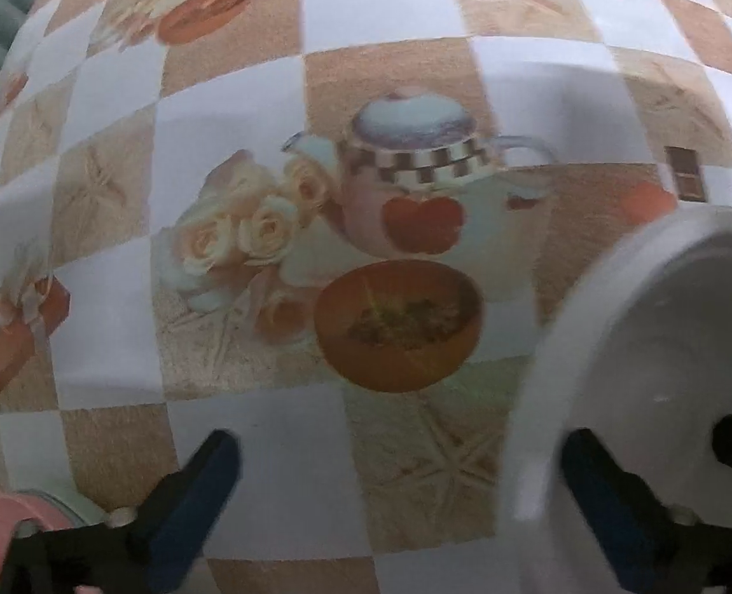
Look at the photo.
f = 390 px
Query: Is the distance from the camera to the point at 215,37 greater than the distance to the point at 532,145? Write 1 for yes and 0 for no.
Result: 1
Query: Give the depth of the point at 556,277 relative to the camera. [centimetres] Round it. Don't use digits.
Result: Eleven centimetres
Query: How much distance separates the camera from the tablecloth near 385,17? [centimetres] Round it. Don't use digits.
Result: Thirteen centimetres
